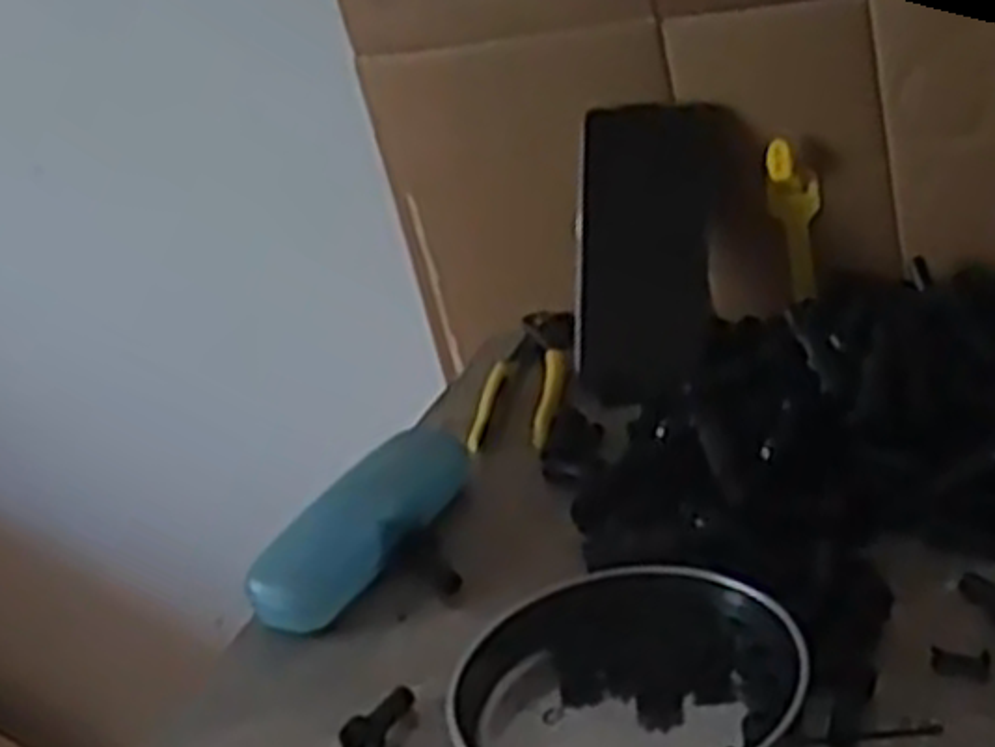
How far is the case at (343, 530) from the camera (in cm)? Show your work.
Edges: (450, 433), (262, 623)
Real size across the view ≈ 13.1 cm
Size in the image = √((450 − 262)² + (623 − 433)²) = 267 px
Focal length ≈ 1400 px
Distance from the camera = focal length × real size ÷ size in the image = 1400 × 13.1 ÷ 267 = 68.7 cm
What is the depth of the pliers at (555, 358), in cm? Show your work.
Edges: (526, 315), (481, 449)
Real size across the view ≈ 8.4 cm
Size in the image = √((526 − 481)² + (449 − 315)²) = 141 px
Distance from the camera = focal length × real size ÷ size in the image = 1400 × 8.4 ÷ 141 = 83.4 cm
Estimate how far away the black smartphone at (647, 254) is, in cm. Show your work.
Edges: (651, 102), (636, 404)
Real size across the view ≈ 18.0 cm
Size in the image = √((651 − 636)² + (404 − 102)²) = 302 px
Distance from the camera = focal length × real size ÷ size in the image = 1400 × 18.0 ÷ 302 = 83.4 cm
